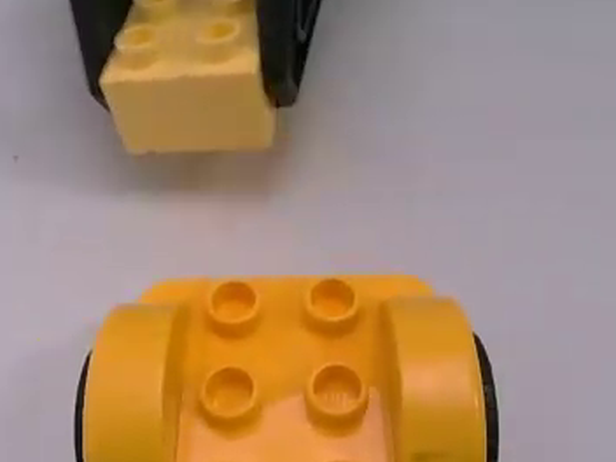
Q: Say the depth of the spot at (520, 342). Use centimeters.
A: ~13.4 centimeters
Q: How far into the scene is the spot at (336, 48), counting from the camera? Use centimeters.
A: ~19.6 centimeters
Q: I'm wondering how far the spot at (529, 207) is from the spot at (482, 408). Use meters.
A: ~0.076 meters
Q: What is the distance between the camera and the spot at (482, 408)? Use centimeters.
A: ~9.2 centimeters
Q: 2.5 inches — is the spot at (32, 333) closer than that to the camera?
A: No
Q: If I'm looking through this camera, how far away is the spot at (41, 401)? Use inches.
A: ~5.0 inches
